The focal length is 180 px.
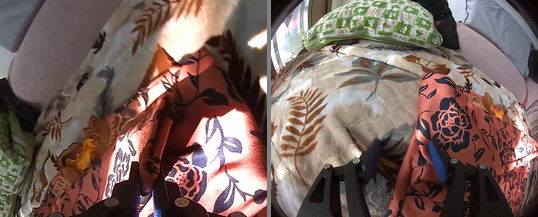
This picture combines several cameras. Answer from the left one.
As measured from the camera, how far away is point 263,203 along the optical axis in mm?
93

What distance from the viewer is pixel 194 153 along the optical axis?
0.150 metres

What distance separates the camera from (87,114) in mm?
342

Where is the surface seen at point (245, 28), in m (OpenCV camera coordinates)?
(0.120, -0.089, 0.159)

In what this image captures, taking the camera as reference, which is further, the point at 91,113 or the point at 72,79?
the point at 72,79

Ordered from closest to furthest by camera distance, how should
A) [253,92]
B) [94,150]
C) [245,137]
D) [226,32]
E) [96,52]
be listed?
1. [245,137]
2. [253,92]
3. [226,32]
4. [94,150]
5. [96,52]

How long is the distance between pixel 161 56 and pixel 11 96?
0.482 meters

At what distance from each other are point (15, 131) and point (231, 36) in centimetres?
58.7

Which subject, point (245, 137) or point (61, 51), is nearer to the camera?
point (245, 137)

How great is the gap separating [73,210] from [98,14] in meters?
0.401

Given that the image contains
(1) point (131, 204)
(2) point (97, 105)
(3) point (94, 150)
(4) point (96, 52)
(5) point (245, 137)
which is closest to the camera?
(1) point (131, 204)

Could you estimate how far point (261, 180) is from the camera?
101 mm

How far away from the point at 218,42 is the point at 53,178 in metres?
0.389

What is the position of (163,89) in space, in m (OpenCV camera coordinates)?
(0.035, -0.022, 0.210)

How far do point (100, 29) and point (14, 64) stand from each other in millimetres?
310

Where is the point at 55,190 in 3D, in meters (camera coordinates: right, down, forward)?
(-0.174, 0.175, 0.344)

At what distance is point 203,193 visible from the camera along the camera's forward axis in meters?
0.132

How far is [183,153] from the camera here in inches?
6.22

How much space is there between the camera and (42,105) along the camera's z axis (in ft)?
1.583

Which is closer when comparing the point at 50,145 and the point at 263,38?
the point at 263,38

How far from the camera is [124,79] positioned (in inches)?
11.61

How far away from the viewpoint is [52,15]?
1.267 ft

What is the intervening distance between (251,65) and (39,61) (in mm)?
464
